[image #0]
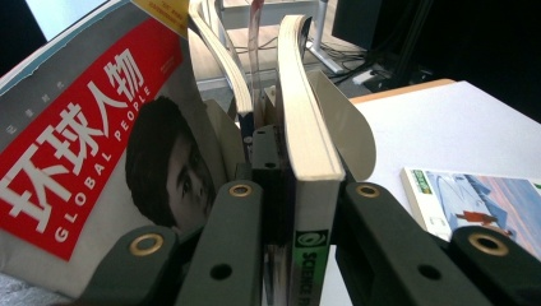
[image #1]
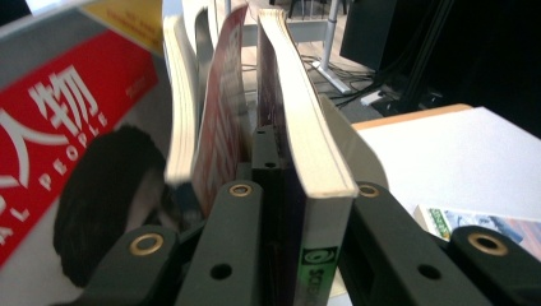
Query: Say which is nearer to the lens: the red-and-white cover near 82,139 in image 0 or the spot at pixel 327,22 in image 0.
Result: The red-and-white cover near 82,139 in image 0.
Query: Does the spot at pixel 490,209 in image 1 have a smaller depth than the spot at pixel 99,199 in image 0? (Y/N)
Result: N.
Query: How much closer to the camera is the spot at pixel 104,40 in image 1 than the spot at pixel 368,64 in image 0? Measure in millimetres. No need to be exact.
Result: 1919mm.
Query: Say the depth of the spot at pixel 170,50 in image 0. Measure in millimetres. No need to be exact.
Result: 230mm.
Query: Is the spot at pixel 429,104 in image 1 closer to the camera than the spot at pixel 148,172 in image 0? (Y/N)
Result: N.
